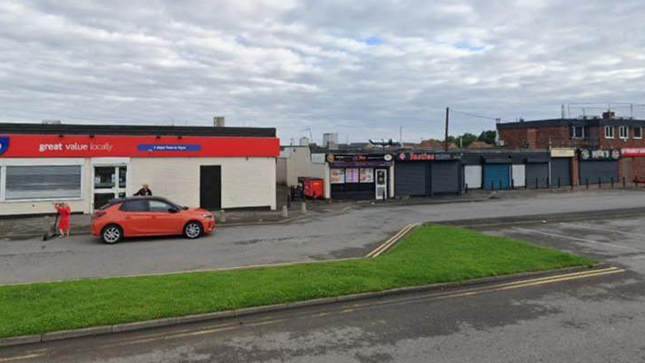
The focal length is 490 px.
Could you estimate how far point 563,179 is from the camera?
4087 cm

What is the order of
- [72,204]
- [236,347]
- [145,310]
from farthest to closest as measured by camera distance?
[72,204], [145,310], [236,347]

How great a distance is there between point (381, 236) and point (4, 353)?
1158 centimetres

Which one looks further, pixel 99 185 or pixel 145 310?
pixel 99 185

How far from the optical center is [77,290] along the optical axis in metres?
9.61

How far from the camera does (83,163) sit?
24516 mm

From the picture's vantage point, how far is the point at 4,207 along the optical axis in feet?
77.8

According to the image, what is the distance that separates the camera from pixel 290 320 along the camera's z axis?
318 inches

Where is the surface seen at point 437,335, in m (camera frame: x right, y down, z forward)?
(1.70, 2.23, 7.05)

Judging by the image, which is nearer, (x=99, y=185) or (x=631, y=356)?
(x=631, y=356)

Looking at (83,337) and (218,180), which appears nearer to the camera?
(83,337)

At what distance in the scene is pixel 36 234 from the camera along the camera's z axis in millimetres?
19140

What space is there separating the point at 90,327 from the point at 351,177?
997 inches

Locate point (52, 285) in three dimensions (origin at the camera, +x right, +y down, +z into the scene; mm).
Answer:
(-4880, 1884, 10097)

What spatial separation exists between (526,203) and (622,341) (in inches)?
914

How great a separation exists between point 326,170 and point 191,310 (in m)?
24.0

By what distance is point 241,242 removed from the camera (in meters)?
16.5

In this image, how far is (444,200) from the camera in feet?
104

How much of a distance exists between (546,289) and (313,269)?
4920 millimetres

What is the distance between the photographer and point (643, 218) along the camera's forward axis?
1997cm

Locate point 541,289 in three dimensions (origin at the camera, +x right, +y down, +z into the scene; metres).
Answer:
(4.39, 2.16, 9.32)

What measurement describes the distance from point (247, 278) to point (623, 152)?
44.5 metres

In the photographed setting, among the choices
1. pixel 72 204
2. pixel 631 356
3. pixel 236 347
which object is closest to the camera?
pixel 631 356
